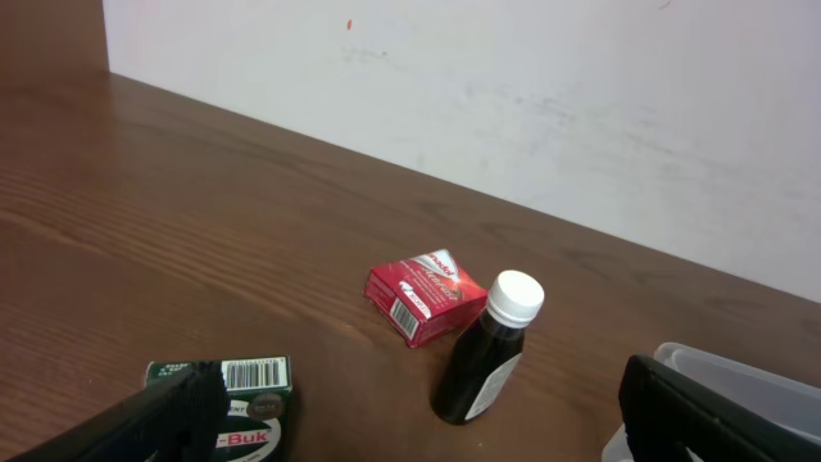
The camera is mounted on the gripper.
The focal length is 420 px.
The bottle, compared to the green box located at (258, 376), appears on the right side in the image.
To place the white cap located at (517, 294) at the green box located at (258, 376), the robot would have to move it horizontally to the left in the image.
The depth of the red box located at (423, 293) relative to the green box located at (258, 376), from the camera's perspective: farther.
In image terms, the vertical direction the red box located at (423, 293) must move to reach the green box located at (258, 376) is down.
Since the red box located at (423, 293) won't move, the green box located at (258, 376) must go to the right in the image to meet it.
